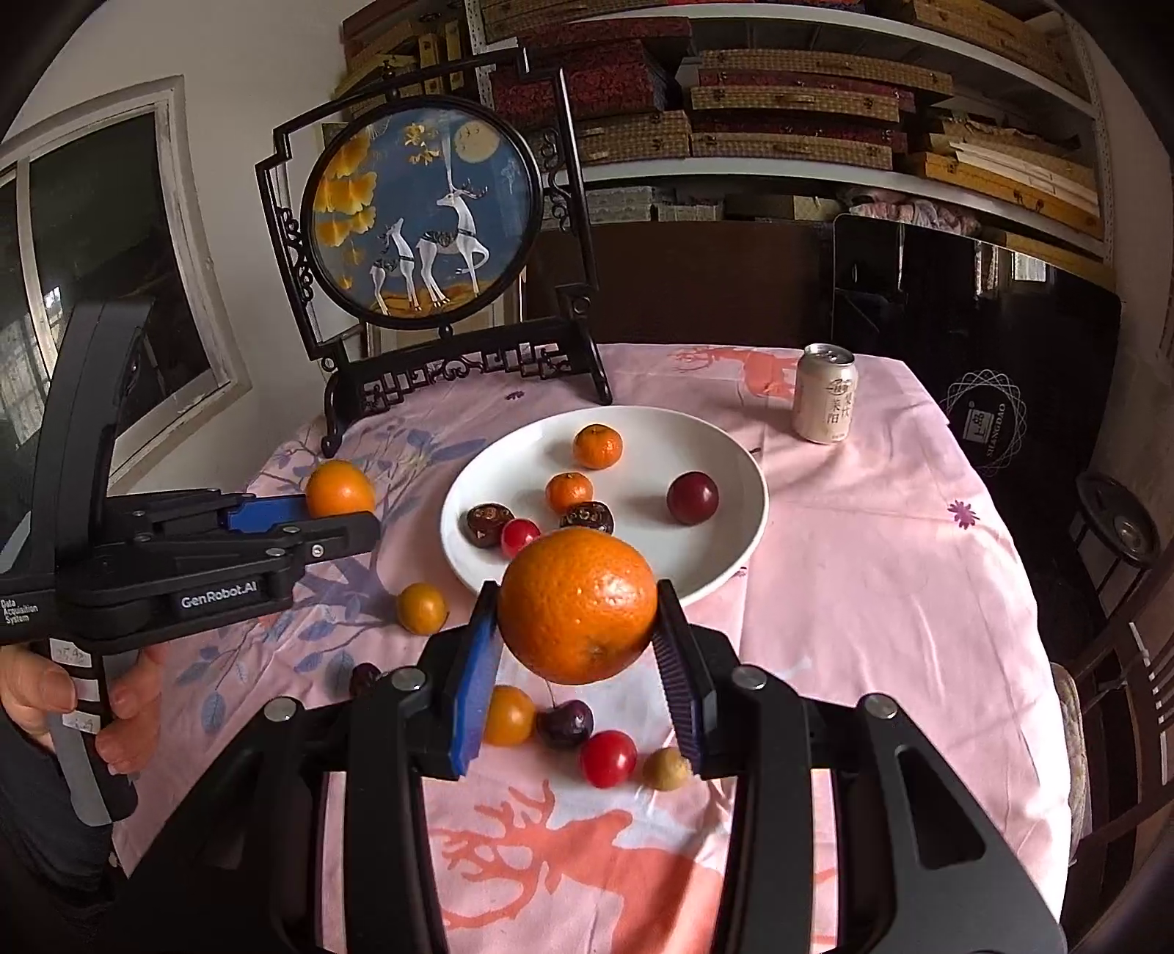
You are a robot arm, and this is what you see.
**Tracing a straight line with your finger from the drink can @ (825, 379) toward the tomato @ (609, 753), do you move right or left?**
left

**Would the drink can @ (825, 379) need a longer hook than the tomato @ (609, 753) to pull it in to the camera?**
yes

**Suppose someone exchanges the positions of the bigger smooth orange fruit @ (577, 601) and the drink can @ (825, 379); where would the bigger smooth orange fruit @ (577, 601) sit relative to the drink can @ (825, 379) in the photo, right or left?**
right

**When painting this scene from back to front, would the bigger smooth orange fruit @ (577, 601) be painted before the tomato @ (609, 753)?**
no

